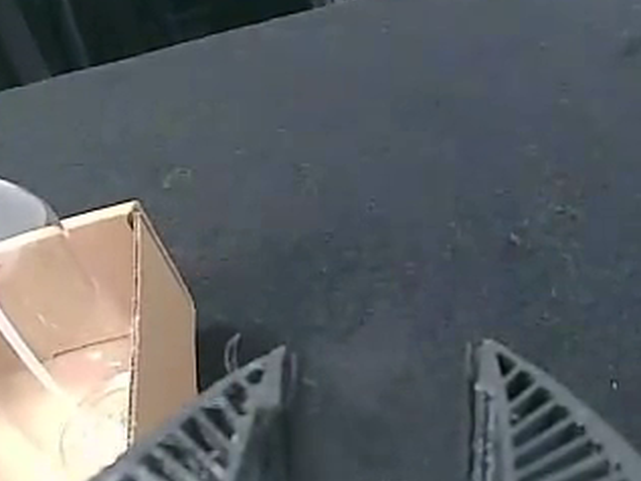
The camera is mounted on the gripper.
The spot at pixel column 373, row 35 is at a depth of 0.387 meters.
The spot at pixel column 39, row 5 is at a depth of 0.781 meters.
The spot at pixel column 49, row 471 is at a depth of 0.279 meters.
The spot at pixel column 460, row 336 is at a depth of 0.273 meters.
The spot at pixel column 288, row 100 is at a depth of 0.373 meters.
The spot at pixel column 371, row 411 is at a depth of 0.263 meters.
